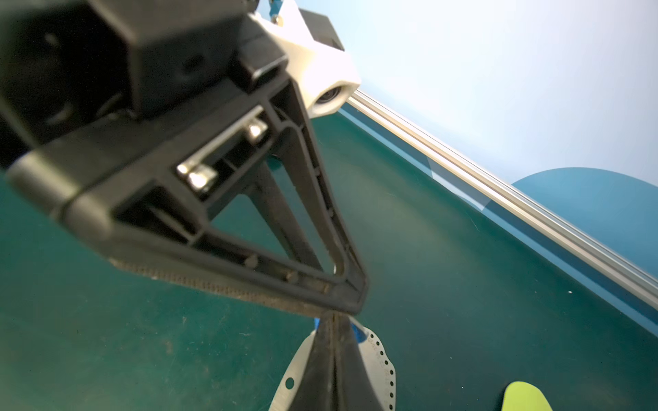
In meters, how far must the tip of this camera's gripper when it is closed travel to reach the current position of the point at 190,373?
0.21

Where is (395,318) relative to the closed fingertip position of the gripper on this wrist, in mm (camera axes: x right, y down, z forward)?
(86, 110, 208)

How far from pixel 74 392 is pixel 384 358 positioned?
28.6 cm

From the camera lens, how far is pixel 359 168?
1.597 ft

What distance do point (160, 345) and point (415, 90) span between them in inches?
21.64

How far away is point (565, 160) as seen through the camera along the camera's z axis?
39.2 cm

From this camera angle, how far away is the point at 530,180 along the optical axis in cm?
43.4

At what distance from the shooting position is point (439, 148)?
1.506ft

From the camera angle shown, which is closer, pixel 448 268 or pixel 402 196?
pixel 448 268

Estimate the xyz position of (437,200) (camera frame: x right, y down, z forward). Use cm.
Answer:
(22.6, 2.5, 48.7)

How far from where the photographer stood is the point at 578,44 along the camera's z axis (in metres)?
0.33

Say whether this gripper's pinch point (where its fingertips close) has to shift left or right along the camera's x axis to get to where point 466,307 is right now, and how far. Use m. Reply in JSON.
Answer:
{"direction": "right", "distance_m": 0.202}

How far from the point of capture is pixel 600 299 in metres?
0.42

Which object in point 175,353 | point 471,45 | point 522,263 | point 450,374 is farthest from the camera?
point 522,263

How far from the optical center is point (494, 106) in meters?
0.42

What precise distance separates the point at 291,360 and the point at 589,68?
0.54m

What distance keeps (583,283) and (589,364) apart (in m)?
0.17

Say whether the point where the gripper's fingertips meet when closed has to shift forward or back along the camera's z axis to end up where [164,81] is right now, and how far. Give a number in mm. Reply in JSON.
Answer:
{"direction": "back", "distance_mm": 39}

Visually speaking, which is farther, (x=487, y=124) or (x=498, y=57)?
(x=487, y=124)

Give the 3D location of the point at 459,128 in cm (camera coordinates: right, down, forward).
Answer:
(26.1, -11.3, 46.9)

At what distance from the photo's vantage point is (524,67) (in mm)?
375

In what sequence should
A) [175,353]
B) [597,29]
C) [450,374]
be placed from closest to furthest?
1. [175,353]
2. [450,374]
3. [597,29]

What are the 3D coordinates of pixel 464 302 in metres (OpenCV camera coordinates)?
(0.200, 0.161, 0.345)

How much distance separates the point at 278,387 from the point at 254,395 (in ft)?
0.07

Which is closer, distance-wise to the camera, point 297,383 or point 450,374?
point 297,383

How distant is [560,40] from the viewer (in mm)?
341

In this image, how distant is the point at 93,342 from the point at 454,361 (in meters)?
0.39
